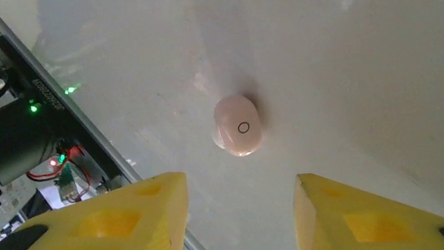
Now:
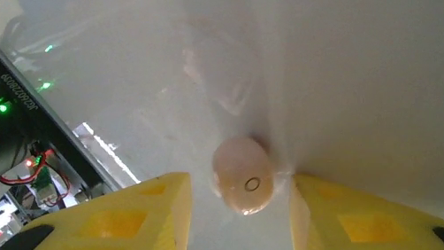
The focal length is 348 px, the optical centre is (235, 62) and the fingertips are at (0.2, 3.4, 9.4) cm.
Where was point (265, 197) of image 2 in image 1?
[255, 141]
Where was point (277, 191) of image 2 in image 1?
[265, 139]
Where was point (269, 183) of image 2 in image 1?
[258, 130]
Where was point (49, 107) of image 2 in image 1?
[75, 107]
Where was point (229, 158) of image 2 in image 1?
[225, 110]
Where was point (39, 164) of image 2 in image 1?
[63, 162]
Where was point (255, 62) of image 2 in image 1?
[243, 32]
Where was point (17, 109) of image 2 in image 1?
[45, 109]
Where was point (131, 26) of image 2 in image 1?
[150, 19]
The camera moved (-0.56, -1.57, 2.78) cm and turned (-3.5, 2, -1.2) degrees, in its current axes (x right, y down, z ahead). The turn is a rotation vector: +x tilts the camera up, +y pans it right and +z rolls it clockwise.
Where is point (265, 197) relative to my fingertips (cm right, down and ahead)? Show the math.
Same point in image 1: (255, 141)
Lens distortion: small
With the camera's turn undone = (255, 141) rotated by (3.5, -2, 1.2) degrees = (241, 119)
Shift in y = 119 - 197 = -78 px
Pixels from centre = 119 - 62 = 57 px
Depth = (focal length * move down - pixels from centre * move ahead) / shift = (348 * (-1.57) - 57 * 2.78) / (-78) = (-546.36 - 158.46) / (-78) = -704.82 / (-78) = 9.0 cm
Right of the camera = (x - centre x) * depth / focal length = (265 - 235) * 9.0 / 348 = 0.8 cm
Down from the camera = (y - centre y) * depth / focal length = (197 - 62) * 9.0 / 348 = 3.5 cm
Offset = (right, down, depth) - fingertips = (0.8, 3.5, 9.0) - (0.2, 3.4, 9.4) = (0.6, 0.1, -0.4) cm
Between the fingers? yes
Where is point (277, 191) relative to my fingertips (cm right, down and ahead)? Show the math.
Same point in image 1: (265, 139)
Lens distortion: small
With the camera's turn undone = (265, 139) rotated by (3.5, -2, 1.2) degrees = (251, 117)
Shift in y = 117 - 191 = -74 px
Pixels from centre = 117 - 62 = 55 px
Depth = (focal length * move down - pixels from centre * move ahead) / shift = (348 * (-1.57) - 55 * 2.78) / (-74) = (-546.36 - 152.9) / (-74) = -699.26 / (-74) = 9.4 cm
Right of the camera = (x - centre x) * depth / focal length = (277 - 235) * 9.4 / 348 = 1.1 cm
Down from the camera = (y - centre y) * depth / focal length = (191 - 62) * 9.4 / 348 = 3.5 cm
Offset = (right, down, depth) - fingertips = (1.1, 3.5, 9.4) - (0.2, 3.4, 9.4) = (0.9, 0.1, 0.0) cm
Between the fingers? yes
